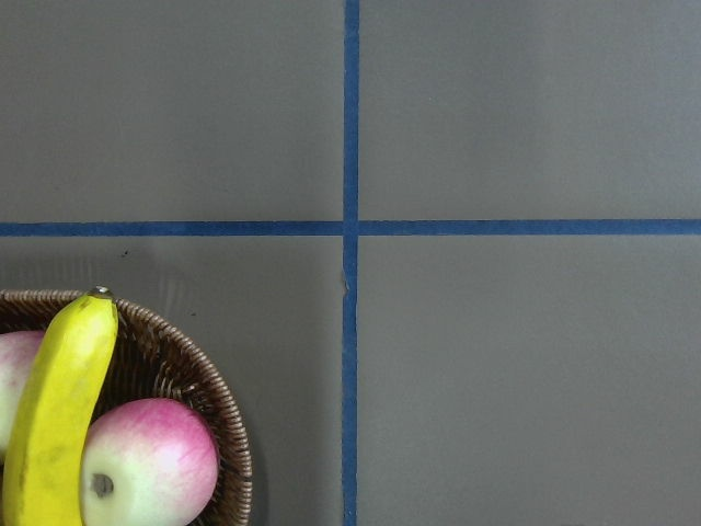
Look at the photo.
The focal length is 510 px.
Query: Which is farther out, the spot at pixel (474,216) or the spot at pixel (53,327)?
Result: the spot at pixel (474,216)
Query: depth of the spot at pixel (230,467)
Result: about 0.315m
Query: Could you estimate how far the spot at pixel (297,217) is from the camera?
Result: about 0.348m
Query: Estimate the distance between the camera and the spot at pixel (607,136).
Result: about 0.333m
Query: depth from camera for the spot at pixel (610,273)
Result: about 0.335m
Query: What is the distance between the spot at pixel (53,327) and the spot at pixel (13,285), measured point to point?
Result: about 0.119m
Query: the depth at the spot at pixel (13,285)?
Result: about 0.364m
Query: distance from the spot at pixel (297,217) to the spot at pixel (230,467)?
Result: about 0.166m
